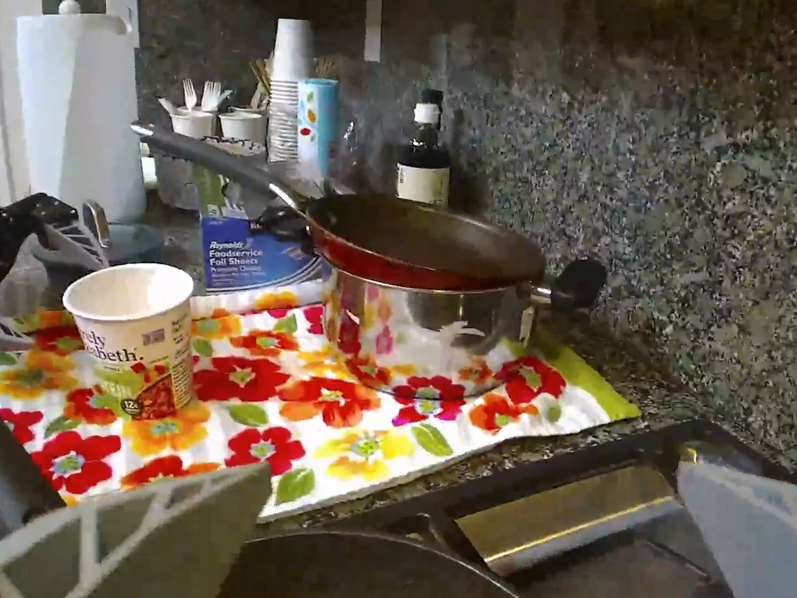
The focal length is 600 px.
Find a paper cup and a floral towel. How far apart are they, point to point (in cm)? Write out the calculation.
Paper cup: pixel (148, 347), depth: about 40.5 cm
Floral towel: pixel (280, 398), depth: about 47.6 cm
Gap in the image plane: about 8.4 cm
Depth gap = 47.6 - 40.5 = 7.1 cm
Distance = sqrt(gap in the image plane^2 + depth gap^2) = sqrt(8.4^2 + 7.1^2) = 11.0 cm
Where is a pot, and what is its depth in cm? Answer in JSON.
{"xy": [395, 335], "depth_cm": 46.6}
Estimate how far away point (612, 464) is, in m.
0.41
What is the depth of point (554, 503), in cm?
36.8
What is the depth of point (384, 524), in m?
0.33
